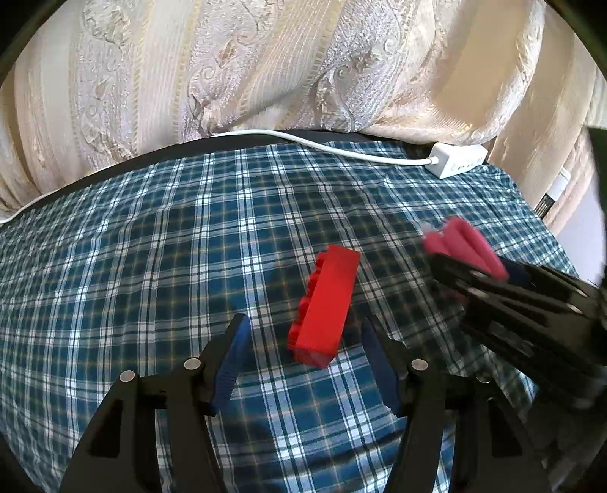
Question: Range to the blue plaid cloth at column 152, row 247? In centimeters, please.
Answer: around 16.0 centimeters

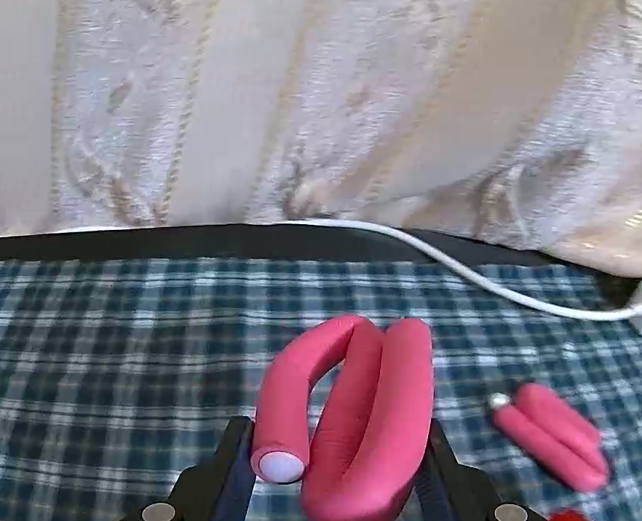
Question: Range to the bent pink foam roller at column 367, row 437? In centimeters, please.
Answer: around 9.7 centimeters

